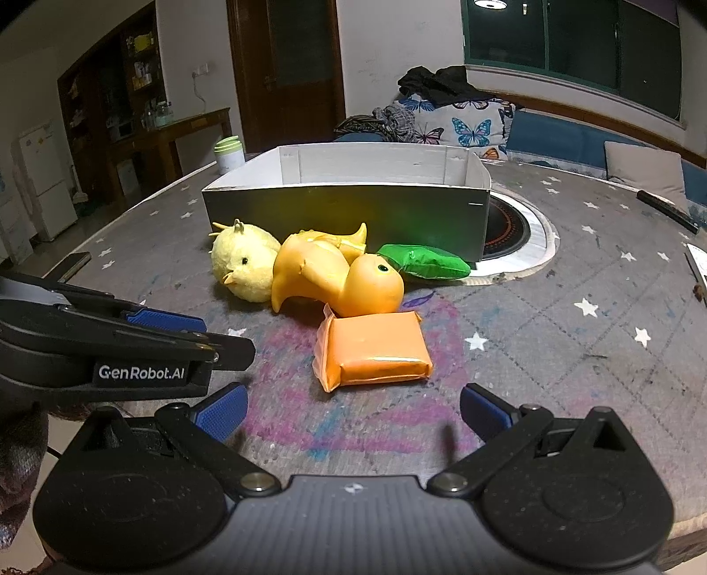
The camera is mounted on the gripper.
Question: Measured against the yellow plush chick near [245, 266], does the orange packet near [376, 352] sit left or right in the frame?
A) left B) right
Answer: B) right

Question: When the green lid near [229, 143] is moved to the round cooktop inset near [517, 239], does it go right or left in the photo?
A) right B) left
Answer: A) right

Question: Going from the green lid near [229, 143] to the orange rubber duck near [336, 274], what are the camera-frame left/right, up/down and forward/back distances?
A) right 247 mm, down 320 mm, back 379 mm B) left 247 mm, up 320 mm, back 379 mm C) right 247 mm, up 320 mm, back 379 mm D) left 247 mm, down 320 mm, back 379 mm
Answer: A) right 247 mm, down 320 mm, back 379 mm

